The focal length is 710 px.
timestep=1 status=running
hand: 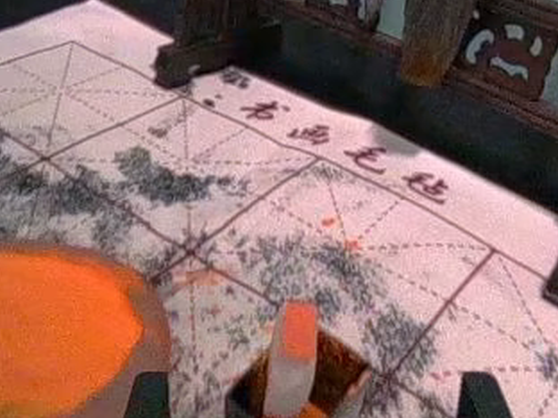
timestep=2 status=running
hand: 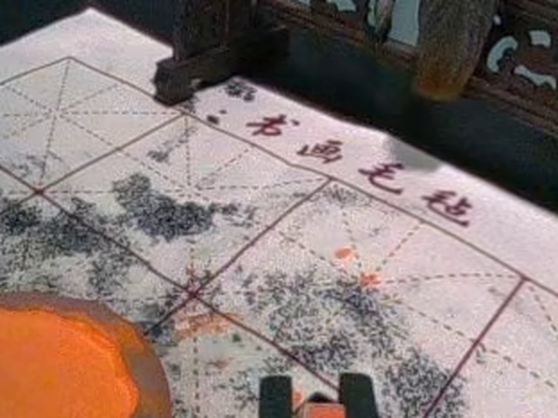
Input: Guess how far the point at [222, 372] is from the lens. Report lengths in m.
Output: 0.26 m
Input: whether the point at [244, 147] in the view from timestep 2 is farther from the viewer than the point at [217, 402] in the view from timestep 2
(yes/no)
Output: Yes
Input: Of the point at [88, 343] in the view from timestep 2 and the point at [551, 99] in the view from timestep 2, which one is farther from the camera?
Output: The point at [551, 99] in the view from timestep 2
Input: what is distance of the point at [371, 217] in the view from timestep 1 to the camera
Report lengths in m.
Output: 0.34 m
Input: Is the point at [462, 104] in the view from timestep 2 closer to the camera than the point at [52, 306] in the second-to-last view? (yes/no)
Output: No
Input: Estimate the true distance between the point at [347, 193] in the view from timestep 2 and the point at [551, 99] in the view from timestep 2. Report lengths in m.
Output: 0.10 m
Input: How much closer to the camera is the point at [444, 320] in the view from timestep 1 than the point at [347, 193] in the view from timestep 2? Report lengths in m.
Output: 0.05 m
